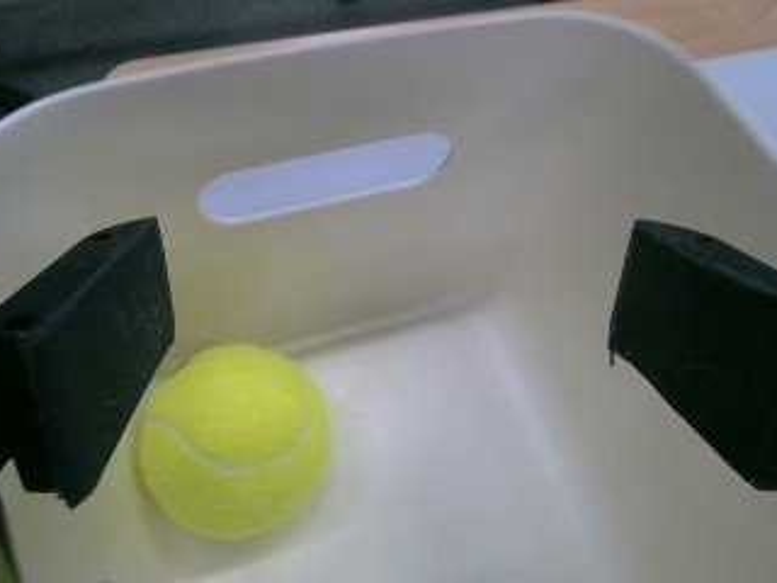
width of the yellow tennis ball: 7 cm
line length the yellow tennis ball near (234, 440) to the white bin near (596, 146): 15 cm
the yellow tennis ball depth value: 18 cm
